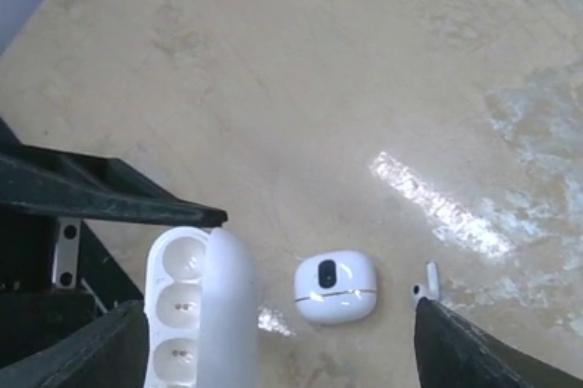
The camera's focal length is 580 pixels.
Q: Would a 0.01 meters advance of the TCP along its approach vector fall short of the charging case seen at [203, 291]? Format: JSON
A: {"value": true}
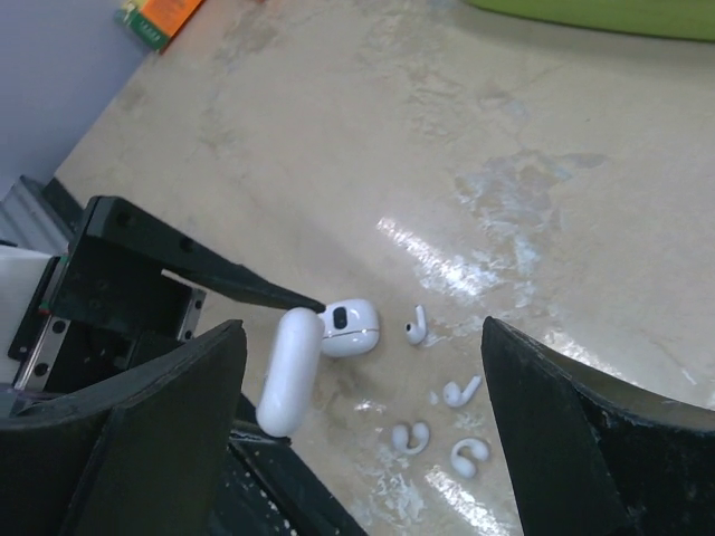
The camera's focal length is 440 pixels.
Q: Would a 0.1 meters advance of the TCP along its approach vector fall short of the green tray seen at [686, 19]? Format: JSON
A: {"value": true}
